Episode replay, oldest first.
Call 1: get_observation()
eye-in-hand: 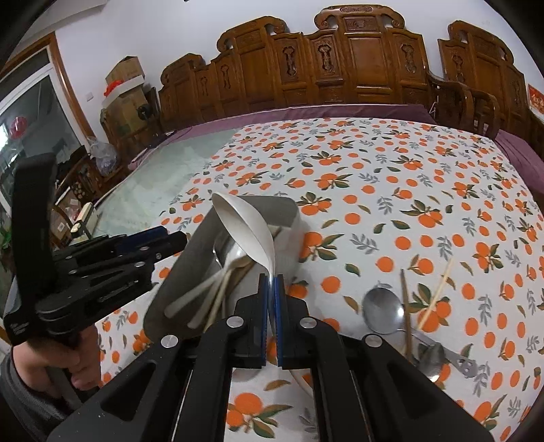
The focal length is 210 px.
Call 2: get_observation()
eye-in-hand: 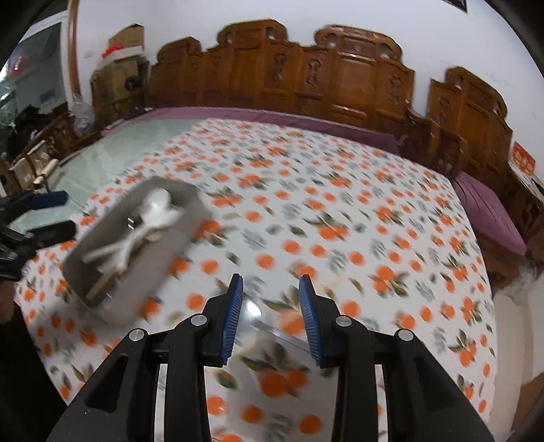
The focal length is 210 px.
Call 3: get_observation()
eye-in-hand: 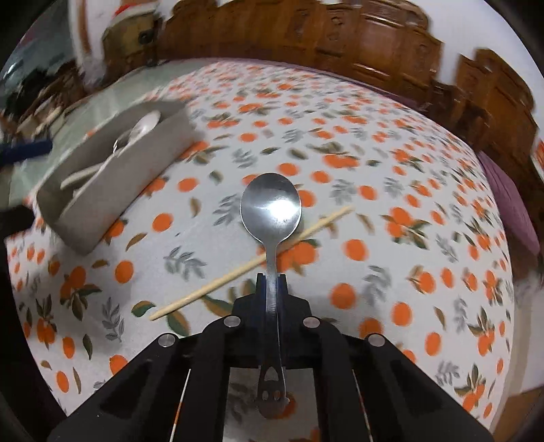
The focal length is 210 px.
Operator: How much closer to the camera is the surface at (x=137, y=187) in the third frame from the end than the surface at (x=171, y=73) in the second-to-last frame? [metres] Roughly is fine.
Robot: 0.64
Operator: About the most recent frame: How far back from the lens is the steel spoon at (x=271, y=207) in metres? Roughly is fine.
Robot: 0.15
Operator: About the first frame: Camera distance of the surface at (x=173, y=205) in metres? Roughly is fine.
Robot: 0.42
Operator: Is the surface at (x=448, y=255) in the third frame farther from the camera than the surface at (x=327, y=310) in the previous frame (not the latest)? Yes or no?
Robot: yes
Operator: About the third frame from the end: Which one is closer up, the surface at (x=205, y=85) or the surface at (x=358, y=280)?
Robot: surface at (x=358, y=280)
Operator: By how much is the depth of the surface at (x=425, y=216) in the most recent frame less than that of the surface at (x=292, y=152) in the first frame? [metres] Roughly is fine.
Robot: 0.25
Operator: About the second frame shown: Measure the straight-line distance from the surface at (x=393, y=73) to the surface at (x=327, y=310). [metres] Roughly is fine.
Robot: 1.32
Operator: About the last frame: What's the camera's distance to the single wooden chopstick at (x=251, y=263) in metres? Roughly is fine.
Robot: 0.15
